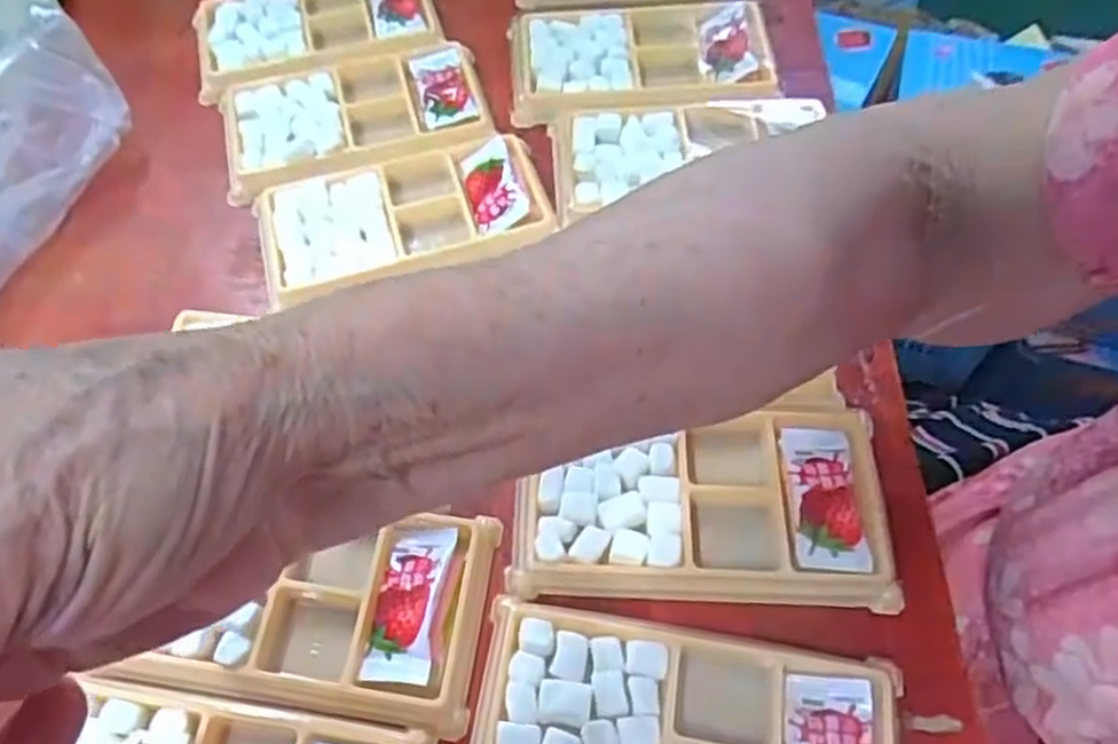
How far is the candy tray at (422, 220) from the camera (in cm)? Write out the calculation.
Opposite edges: (261, 251), (541, 180)
Real size: about 13.6 cm
Size in pixels = sqrt((541 - 261)^2 + (251 - 180)^2) = 289 px
Focal length: about 830 px
Depth = focal length * real size / size in pixels = 830 * 13.6 / 289 = 39.1 cm
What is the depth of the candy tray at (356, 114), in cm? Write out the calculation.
Opposite edges: (225, 149), (476, 72)
Real size: about 13.7 cm
Size in pixels = sqrt((476 - 225)^2 + (149 - 72)^2) = 263 px
Depth = focal length * real size / size in pixels = 830 * 13.7 / 263 = 43.2 cm
